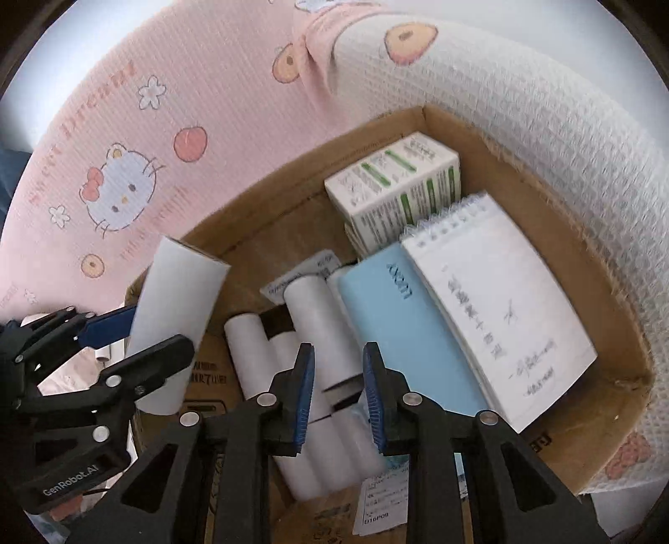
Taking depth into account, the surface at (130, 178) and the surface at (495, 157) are 53.4 centimetres apart.
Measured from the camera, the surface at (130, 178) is 32.9 centimetres away.
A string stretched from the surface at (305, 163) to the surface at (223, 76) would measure 30.1 centimetres.
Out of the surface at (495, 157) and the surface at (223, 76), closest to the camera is the surface at (495, 157).
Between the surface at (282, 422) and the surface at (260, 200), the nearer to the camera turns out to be the surface at (282, 422).
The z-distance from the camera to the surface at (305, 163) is 21.1 centimetres.
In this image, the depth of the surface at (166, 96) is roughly 27.2 centimetres.
